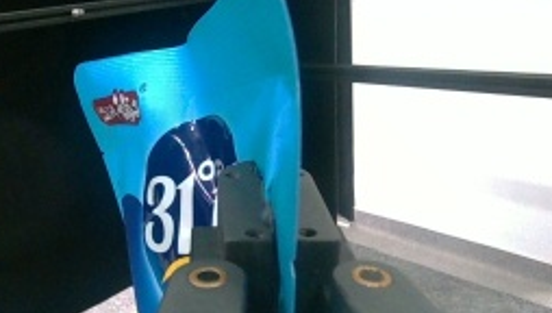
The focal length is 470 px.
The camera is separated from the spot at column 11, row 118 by 1.10 metres.
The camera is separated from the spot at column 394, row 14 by 1.72 metres.
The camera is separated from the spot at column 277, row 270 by 0.08 metres.
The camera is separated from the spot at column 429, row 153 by 1.80 metres.
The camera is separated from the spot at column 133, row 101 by 0.17 metres.
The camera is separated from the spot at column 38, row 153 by 1.16 metres.
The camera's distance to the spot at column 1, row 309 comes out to 1.17 metres.
